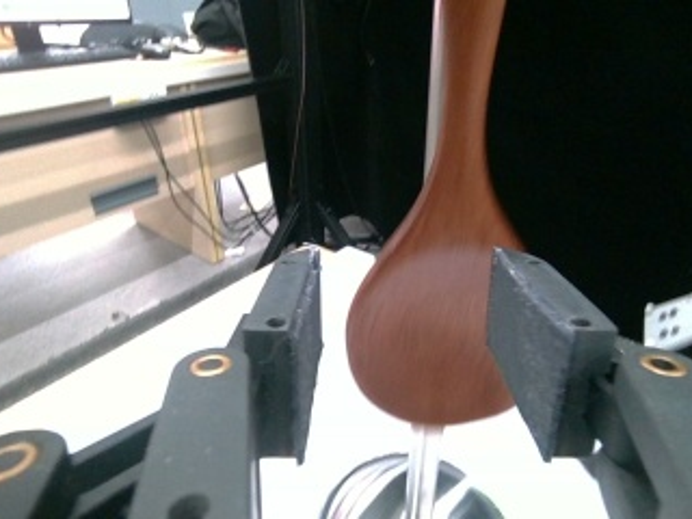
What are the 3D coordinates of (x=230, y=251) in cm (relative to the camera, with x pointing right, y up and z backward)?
(-46.2, 3.0, -189.2)

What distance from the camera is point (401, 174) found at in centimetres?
139.8

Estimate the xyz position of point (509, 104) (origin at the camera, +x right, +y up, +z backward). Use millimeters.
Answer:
(378, 358, -1075)

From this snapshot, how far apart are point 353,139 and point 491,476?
1.257 m

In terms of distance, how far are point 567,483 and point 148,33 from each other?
2.020 metres

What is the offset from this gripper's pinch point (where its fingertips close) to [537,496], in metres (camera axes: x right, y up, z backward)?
(0.135, -0.175, -0.242)

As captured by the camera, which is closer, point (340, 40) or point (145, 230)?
point (340, 40)

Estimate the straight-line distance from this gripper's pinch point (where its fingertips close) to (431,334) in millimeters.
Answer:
77

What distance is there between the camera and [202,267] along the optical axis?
1.810m

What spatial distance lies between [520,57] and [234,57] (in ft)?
3.111

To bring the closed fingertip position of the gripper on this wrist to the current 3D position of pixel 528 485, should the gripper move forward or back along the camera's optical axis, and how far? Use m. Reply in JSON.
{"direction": "forward", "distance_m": 0.250}

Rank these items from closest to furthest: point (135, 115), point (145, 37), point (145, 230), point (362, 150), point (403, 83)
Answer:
1. point (135, 115)
2. point (403, 83)
3. point (362, 150)
4. point (145, 37)
5. point (145, 230)

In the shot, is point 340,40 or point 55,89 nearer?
point 55,89

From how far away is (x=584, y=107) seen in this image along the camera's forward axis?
96.8cm

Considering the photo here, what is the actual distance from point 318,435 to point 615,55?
0.918 m

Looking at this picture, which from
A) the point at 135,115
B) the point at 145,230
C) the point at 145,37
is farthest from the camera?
the point at 145,230

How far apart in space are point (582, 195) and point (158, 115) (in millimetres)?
1026

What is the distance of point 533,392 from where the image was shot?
0.278ft

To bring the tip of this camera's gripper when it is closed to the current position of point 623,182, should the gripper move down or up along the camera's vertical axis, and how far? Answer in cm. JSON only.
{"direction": "up", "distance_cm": 17.1}

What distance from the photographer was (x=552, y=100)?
1.005m

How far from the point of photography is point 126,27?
6.109 ft

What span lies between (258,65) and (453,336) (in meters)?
1.315

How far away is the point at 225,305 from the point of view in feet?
1.926

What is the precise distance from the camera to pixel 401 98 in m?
1.293

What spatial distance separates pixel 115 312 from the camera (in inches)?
61.70

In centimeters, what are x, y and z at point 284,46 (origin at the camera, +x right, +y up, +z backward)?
(-17.4, 60.3, -132.9)

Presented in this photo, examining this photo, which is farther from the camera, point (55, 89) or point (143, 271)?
point (143, 271)
